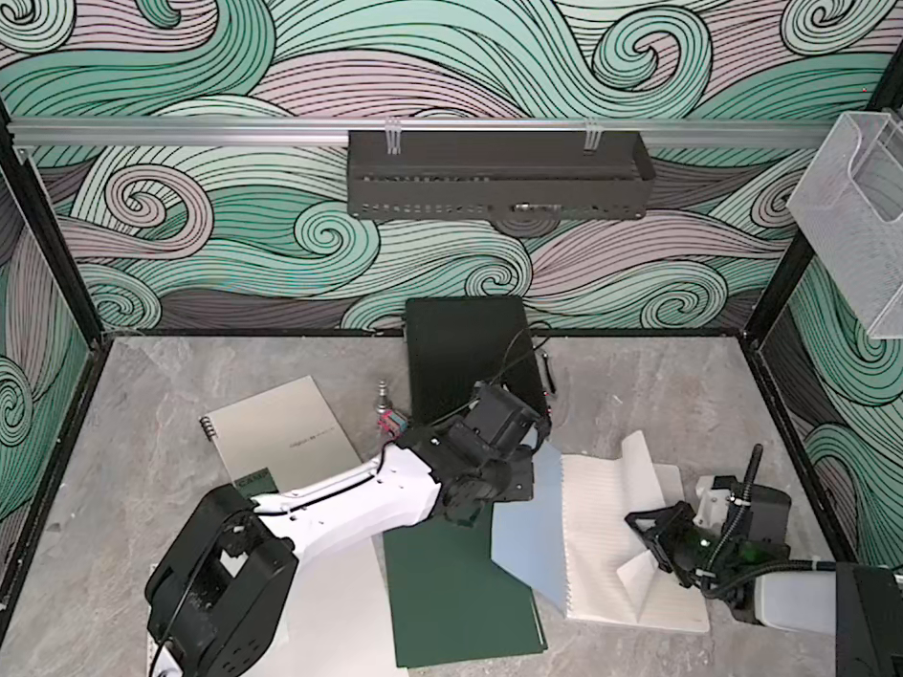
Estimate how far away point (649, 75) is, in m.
0.930
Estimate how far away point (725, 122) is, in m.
0.975
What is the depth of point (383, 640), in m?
0.902
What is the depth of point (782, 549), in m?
0.748
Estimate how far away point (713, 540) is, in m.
0.823
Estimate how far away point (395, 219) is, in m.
1.098
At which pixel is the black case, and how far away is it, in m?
(455, 343), 1.166 m
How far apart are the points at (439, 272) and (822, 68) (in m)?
0.603
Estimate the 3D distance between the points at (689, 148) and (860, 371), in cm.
40.9
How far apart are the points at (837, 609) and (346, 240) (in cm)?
85.4
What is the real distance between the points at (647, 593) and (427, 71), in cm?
73.7
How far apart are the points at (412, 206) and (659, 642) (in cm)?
69.8
